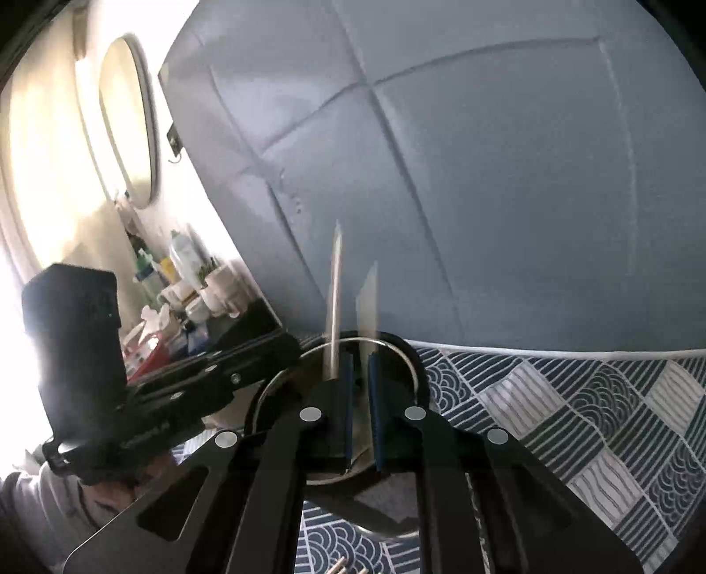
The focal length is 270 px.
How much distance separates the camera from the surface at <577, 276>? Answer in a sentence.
The surface at <577, 276> lies at roughly 185 mm from the camera.

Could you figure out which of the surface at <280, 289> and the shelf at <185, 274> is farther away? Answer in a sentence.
Of the pair the surface at <280, 289> and the shelf at <185, 274>, the one farther out is the shelf at <185, 274>.

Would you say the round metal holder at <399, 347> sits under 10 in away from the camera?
yes

